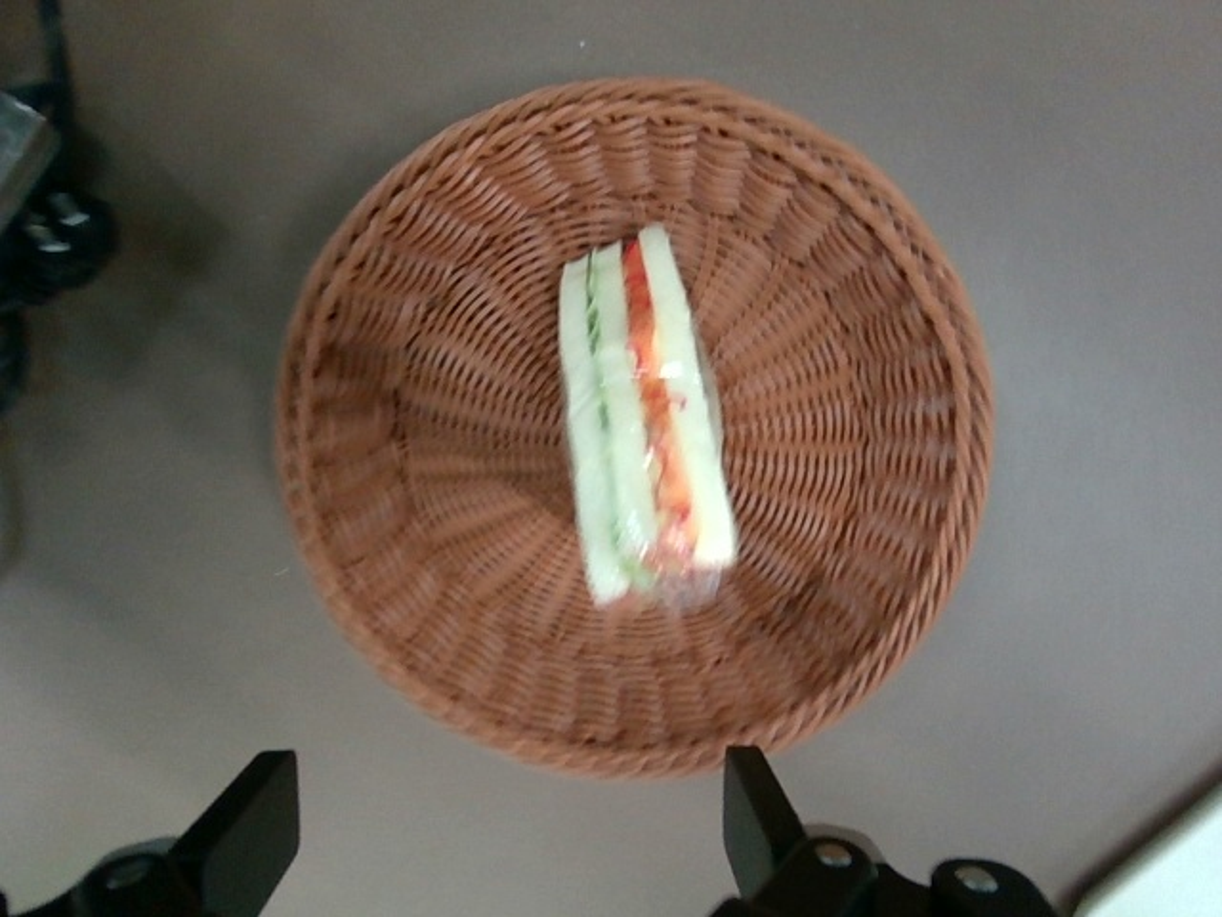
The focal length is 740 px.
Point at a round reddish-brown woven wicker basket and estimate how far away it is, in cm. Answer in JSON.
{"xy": [422, 421], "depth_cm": 34.6}
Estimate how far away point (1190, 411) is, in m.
0.34
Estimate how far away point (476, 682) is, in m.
0.35
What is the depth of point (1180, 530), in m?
0.36
